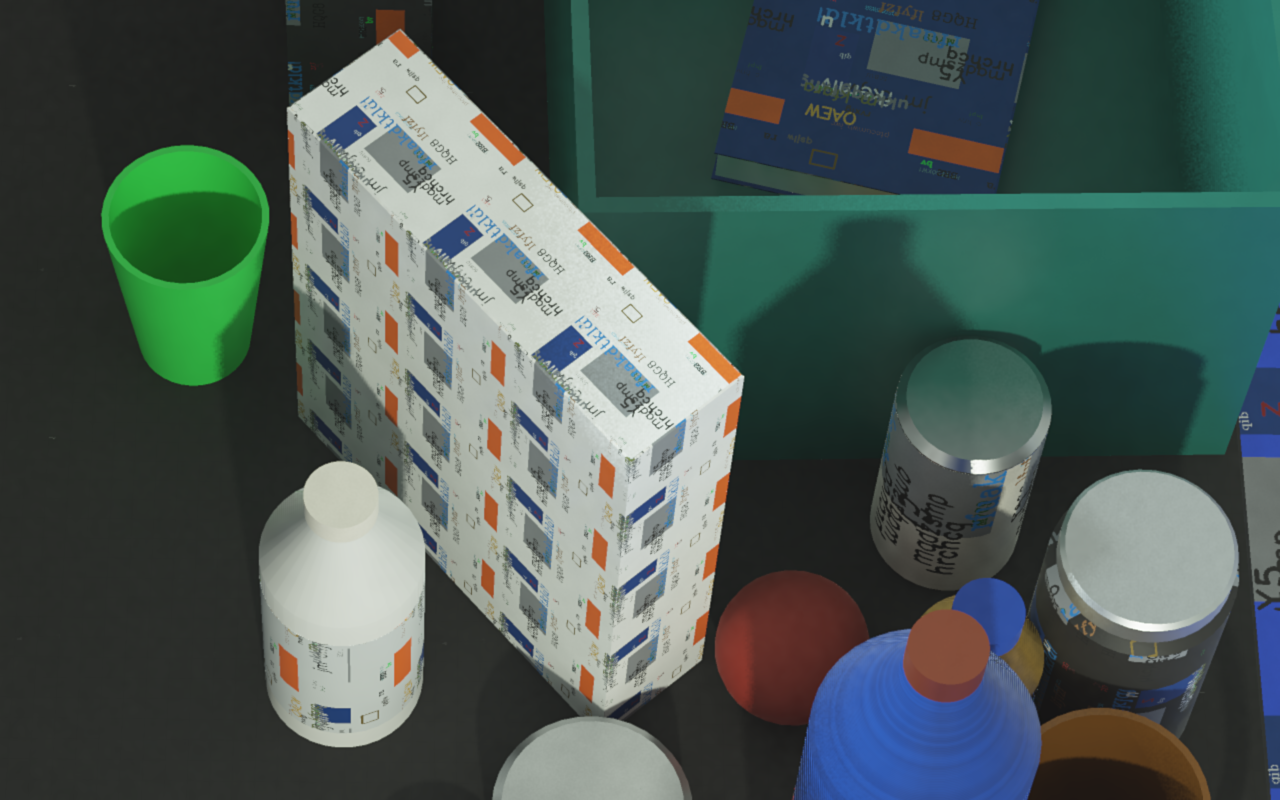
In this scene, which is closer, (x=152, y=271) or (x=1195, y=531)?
(x=1195, y=531)

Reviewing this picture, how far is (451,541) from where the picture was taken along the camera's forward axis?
1.923m

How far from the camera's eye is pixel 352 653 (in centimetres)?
183.1

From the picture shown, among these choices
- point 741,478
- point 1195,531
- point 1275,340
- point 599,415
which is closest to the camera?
point 599,415

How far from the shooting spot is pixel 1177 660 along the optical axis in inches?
71.76

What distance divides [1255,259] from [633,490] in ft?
0.997

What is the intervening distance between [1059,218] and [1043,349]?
11.2 cm

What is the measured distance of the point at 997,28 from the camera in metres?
2.074

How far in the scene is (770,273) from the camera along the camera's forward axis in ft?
6.042

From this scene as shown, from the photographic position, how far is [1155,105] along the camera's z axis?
6.846 feet

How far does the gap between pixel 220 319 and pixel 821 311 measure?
0.874ft

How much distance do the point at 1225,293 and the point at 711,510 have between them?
245 millimetres

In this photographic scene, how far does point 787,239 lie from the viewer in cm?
181.7

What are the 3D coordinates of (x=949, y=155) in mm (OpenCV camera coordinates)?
(142, -112, 2040)

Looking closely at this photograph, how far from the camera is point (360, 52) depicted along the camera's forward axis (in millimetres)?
1968

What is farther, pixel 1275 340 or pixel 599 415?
pixel 1275 340

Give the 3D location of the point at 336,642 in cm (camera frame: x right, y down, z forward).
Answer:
(-12.4, 9.9, 182.1)

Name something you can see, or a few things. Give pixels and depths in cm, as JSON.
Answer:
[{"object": "box", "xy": [507, 380], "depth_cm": 174.6}, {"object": "jar", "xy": [1134, 598], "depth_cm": 180.4}]
